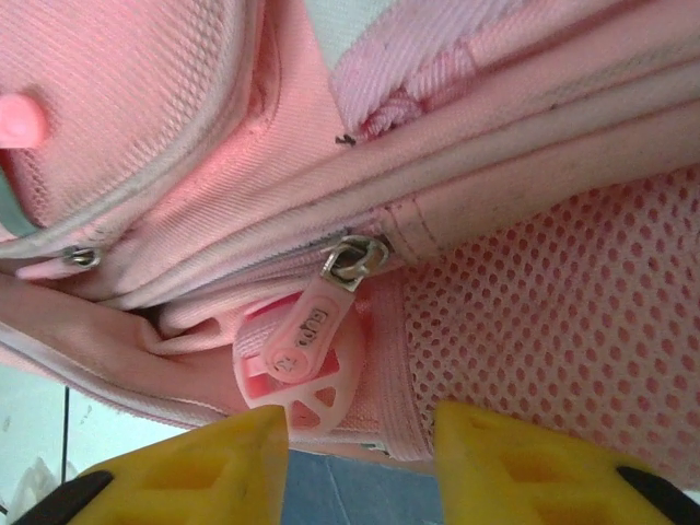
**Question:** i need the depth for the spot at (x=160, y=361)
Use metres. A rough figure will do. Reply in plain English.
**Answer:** Looks like 0.12 metres.

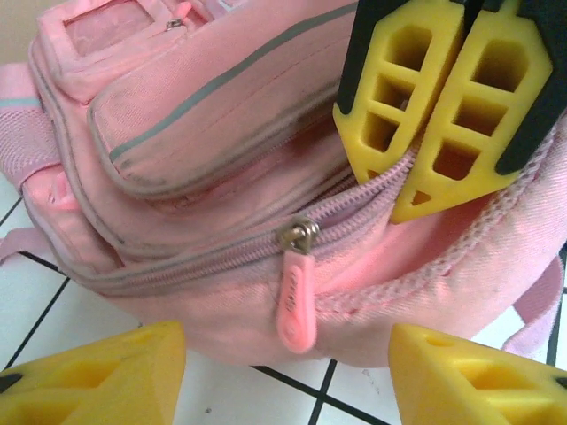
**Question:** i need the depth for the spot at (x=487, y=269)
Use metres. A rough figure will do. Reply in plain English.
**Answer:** Looks like 0.09 metres.

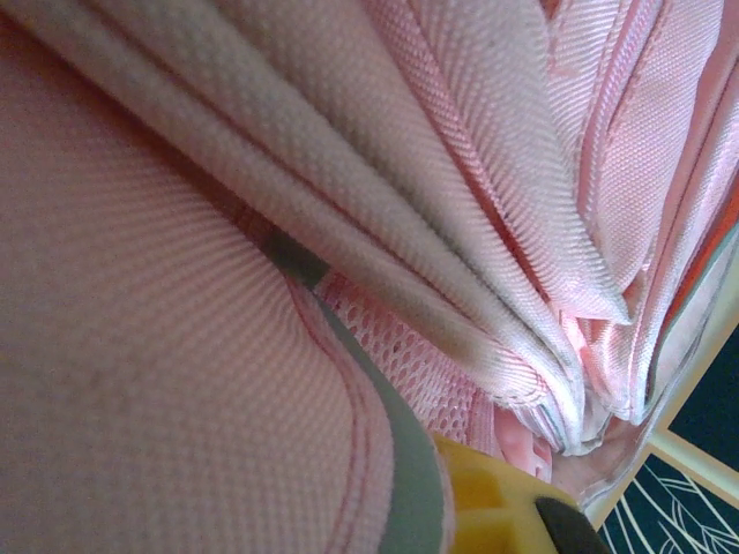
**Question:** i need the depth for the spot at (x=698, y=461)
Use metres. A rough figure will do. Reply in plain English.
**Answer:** Looks like 0.64 metres.

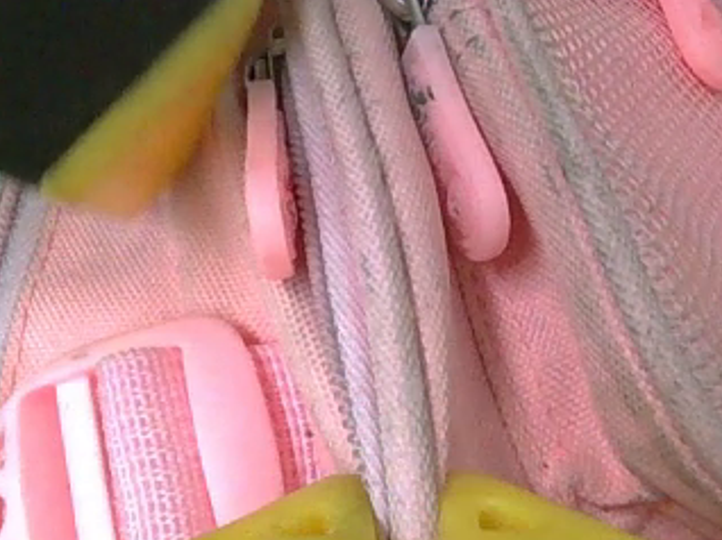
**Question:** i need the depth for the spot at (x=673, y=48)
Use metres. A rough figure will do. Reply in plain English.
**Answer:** Looks like 0.14 metres.

